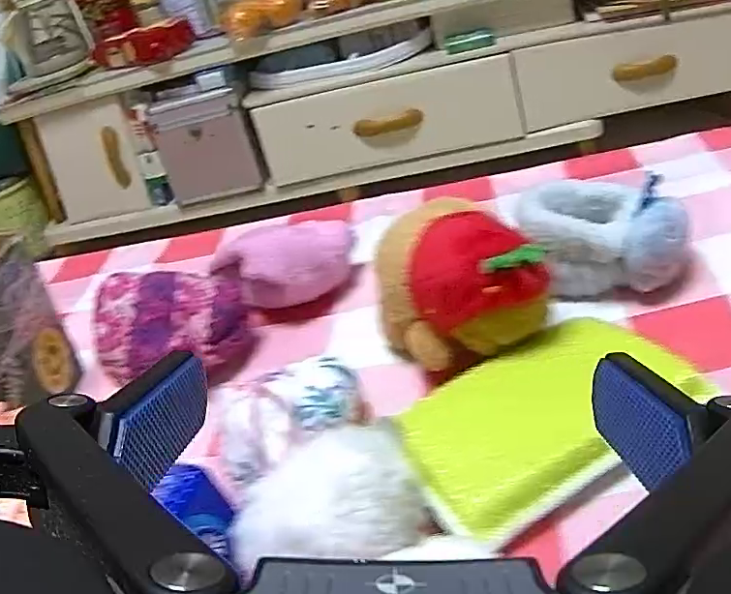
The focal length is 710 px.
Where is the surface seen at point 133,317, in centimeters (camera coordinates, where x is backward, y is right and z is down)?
(-35.7, -11.9, 1.3)

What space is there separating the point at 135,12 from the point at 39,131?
1.152 ft

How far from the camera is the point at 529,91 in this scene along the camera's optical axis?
1313mm

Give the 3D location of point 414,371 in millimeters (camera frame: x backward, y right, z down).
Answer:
(-348, 24, 36)

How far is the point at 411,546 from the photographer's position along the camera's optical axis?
0.786 ft

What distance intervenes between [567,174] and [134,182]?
48.67 inches

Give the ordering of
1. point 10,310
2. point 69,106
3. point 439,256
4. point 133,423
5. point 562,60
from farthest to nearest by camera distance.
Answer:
point 69,106
point 562,60
point 10,310
point 439,256
point 133,423

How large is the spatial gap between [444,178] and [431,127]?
0.151 metres

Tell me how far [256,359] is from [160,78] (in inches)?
44.55

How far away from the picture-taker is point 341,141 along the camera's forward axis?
1396 mm

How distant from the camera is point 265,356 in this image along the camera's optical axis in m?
0.391

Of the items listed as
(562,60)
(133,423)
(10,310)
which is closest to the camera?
(133,423)

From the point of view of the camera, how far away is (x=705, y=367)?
289mm

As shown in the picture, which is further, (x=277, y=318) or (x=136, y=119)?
(x=136, y=119)

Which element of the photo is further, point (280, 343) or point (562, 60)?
point (562, 60)

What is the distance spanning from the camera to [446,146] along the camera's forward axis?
1.382 metres

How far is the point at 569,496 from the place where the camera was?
0.842 feet

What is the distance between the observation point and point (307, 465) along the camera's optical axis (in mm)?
244

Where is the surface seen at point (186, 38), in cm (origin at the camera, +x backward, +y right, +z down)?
(-136.6, -37.1, -51.7)

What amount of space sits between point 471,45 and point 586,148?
319mm

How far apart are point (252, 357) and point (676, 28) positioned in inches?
46.75

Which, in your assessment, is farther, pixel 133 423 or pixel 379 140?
pixel 379 140

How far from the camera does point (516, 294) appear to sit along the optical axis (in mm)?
294
